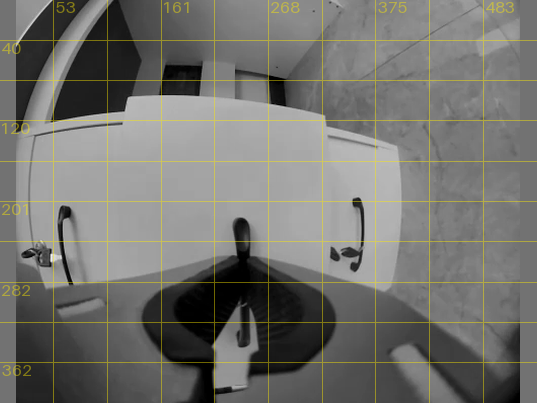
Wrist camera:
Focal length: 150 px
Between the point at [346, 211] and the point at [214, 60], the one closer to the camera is the point at [346, 211].
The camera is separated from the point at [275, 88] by 705 mm.
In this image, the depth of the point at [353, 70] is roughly 350 mm.
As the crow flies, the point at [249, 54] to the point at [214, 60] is 167 mm.
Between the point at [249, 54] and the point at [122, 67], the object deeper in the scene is the point at [249, 54].
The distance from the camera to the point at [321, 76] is 474 mm.
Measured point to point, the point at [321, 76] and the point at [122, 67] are 775 mm apart.
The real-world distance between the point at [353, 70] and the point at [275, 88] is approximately 474 mm.
